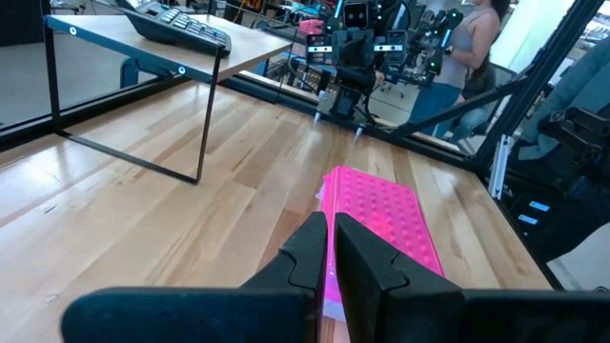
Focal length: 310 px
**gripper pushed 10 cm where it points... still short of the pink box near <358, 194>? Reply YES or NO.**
YES.

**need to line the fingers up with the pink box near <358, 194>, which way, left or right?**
right

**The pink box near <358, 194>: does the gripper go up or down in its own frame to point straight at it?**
Down.

